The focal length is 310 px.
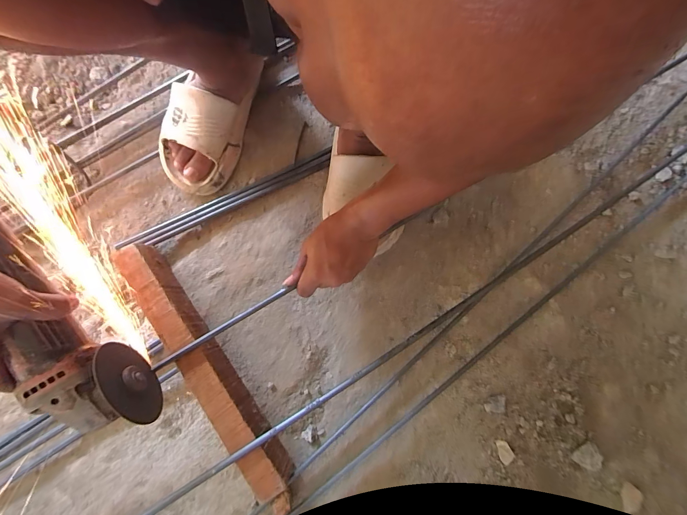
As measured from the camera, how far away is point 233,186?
1.640ft

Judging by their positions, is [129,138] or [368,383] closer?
[368,383]

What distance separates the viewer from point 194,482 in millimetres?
359

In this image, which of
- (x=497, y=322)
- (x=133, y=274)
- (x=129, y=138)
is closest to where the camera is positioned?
(x=133, y=274)

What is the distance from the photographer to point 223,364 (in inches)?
16.62

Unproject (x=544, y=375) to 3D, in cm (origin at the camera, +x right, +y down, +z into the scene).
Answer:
(28.5, 16.8, 44.2)

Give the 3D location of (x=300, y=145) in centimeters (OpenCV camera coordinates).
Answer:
(-7.1, -18.4, 50.9)

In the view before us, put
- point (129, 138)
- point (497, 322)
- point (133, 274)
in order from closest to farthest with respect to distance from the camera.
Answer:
1. point (133, 274)
2. point (497, 322)
3. point (129, 138)

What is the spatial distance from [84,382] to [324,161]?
40.3 cm

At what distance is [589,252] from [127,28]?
24.93 inches

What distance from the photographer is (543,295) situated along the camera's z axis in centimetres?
45.0

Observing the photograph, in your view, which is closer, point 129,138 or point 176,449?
point 176,449

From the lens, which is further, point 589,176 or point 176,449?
point 589,176

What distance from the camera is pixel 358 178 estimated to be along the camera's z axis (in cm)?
41.3

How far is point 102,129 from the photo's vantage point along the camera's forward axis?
0.541m

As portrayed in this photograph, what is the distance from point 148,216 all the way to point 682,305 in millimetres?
819

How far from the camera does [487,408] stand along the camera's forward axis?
1.401ft

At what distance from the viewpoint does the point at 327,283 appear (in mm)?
389

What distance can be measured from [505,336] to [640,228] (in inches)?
10.62

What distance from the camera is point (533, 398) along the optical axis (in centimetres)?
43.5

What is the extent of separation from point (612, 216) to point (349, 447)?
20.54 inches

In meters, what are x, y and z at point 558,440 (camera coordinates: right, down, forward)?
(0.291, 0.248, 0.422)

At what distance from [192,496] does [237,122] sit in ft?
1.755
